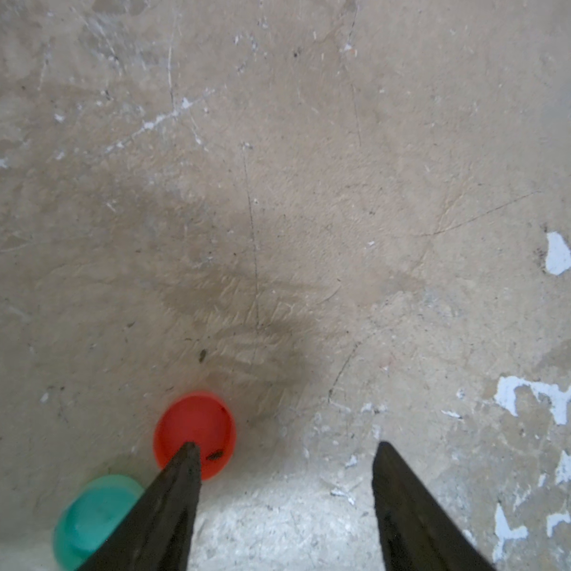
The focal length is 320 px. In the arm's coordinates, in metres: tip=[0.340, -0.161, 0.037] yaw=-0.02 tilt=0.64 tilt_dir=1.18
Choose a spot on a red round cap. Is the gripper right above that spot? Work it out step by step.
Red round cap: at (196, 419)
Going straight down, the gripper lands at: (272, 433)
Offset right in the picture ≈ -0.027 m
Offset up in the picture ≈ 0.007 m
Picture right, in the arm's axes = (cos(yaw), sin(yaw)) = (cos(-0.02), sin(-0.02)) = (1.000, -0.020)
Picture up, in the arm's axes = (-sin(yaw), cos(yaw)) = (0.020, 1.000)
Move = offset right × picture right + offset up × picture up = -0.027 × (1.000, -0.020) + 0.007 × (0.020, 1.000) = (-0.027, 0.008) m
Goal = tip + move = (0.340, -0.161) + (-0.027, 0.008) = (0.313, -0.153) m
Distance to move = √((-0.027)² + 0.008²) = 0.028 m
Lined up (within 0.02 m)? 0.028 ≥ 0.02, so no
